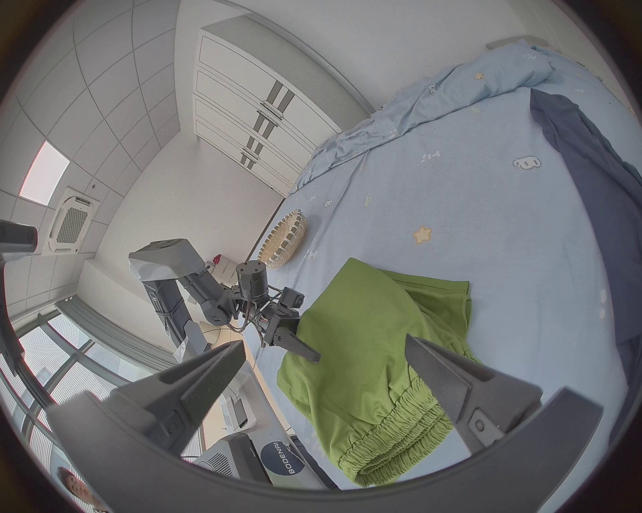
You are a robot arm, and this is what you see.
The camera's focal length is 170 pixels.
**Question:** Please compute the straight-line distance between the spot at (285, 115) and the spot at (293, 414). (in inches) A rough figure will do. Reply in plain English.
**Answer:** The straight-line distance between the spot at (285, 115) and the spot at (293, 414) is 71 in.

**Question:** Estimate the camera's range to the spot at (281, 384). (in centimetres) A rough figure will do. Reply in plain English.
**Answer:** The depth of the spot at (281, 384) is 25 cm.

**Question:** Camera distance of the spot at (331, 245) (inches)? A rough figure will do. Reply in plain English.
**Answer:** The spot at (331, 245) has a depth from the camera of 19 in.

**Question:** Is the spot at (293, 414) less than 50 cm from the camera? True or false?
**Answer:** true

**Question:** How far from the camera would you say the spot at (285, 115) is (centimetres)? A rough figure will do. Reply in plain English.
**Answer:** The spot at (285, 115) is at a depth of 120 cm.

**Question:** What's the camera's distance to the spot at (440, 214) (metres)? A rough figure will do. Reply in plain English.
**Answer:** Looking through the camera, the spot at (440, 214) is about 0.26 m away.

